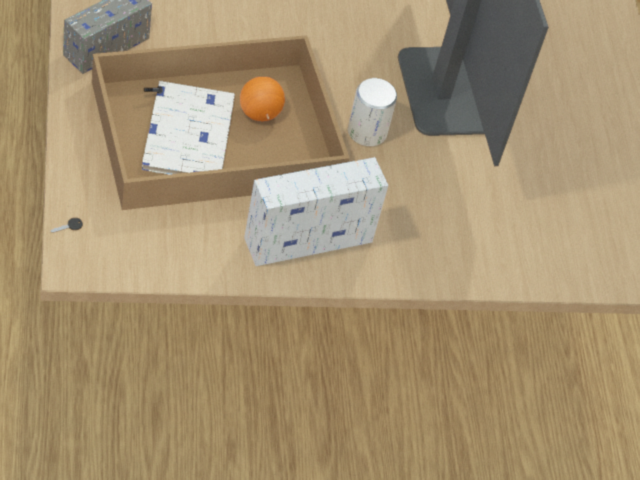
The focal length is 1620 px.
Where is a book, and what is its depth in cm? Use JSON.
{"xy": [188, 130], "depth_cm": 290.9}
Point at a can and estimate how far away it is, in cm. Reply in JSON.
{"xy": [372, 112], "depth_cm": 289.4}
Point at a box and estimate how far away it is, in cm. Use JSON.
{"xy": [314, 211], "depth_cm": 269.8}
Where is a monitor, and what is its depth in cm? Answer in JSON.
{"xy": [491, 65], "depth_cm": 282.2}
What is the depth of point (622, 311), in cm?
285.3
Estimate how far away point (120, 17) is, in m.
2.947
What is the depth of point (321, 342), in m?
3.640
